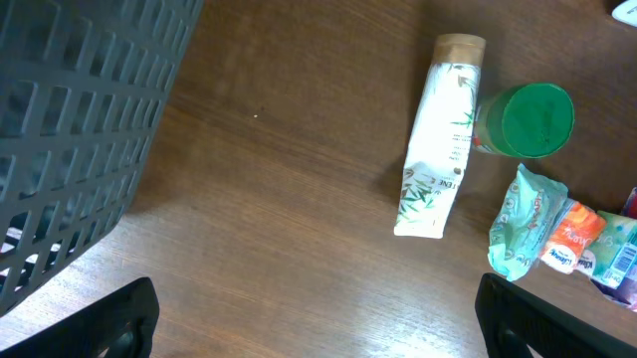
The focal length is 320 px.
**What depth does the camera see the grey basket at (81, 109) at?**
18.6cm

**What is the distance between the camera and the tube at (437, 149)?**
32.7cm

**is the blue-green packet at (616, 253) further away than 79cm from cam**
no

